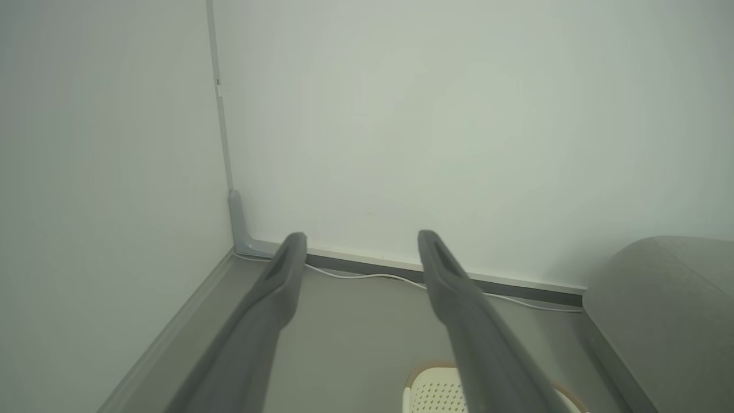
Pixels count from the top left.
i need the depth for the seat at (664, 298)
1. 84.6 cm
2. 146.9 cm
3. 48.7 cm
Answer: 3. 48.7 cm
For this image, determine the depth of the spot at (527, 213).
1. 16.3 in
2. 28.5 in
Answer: 2. 28.5 in
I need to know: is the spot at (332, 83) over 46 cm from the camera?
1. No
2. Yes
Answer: 2. Yes
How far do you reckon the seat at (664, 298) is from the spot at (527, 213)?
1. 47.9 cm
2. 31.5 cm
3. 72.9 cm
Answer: 2. 31.5 cm
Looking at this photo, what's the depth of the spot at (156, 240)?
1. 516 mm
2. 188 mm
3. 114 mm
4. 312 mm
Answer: 1. 516 mm
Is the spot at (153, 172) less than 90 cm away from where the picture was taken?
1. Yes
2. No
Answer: 1. Yes
